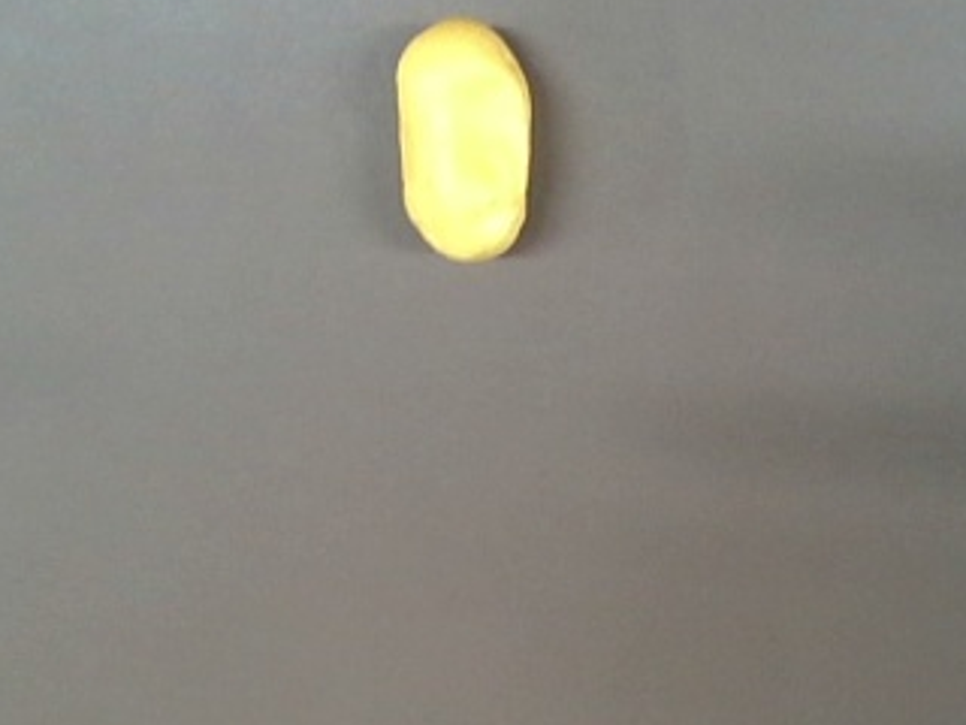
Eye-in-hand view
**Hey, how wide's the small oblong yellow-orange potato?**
approximately 50 millimeters

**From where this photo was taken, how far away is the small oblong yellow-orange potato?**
approximately 443 millimeters

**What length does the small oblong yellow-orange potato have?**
approximately 92 millimeters

